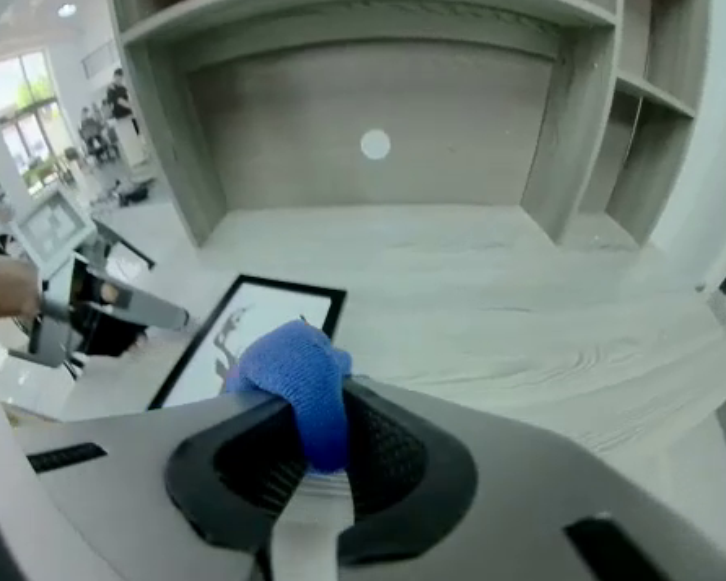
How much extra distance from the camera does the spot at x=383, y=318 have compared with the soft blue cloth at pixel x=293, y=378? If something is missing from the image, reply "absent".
My estimate is 18.3 cm.

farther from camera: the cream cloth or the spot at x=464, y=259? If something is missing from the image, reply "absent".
absent

